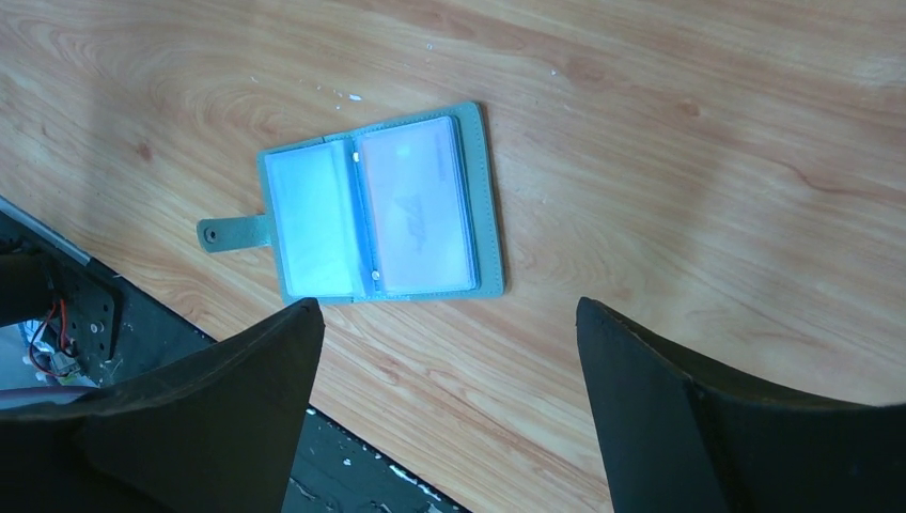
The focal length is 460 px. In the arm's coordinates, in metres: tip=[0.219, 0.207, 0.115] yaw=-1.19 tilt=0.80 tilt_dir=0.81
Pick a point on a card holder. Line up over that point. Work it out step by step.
Card holder: at (375, 224)
Spot straight below the gripper: (527, 256)
Offset right in the image ~ -0.088 m
Offset up in the image ~ 0.015 m
Image right, in the arm's axes = (cos(yaw), sin(yaw)) = (cos(-1.19), sin(-1.19)) = (0.372, -0.928)
Image up, in the arm's axes = (-sin(yaw), cos(yaw)) = (0.928, 0.372)
Move = offset right * image right + offset up * image up = -0.088 * (0.372, -0.928) + 0.015 * (0.928, 0.372) = (-0.019, 0.087) m
Target = tip + move = (0.219, 0.207) + (-0.019, 0.087) = (0.200, 0.294) m
Distance to move = sqrt((-0.019)**2 + 0.087**2) = 0.089 m
Already lined up (within 0.02 m)? 0.089 >= 0.02, so no
